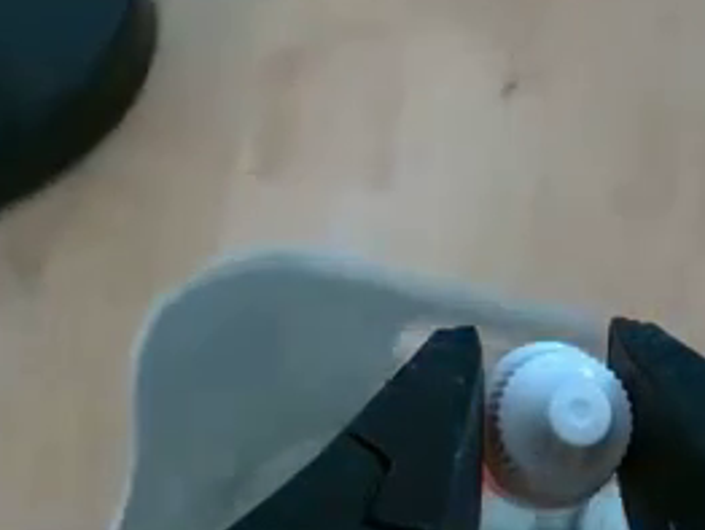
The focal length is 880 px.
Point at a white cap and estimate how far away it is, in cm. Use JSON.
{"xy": [552, 402], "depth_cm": 8.8}
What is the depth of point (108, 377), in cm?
22.0
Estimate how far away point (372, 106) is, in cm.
27.1
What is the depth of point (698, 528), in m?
0.07
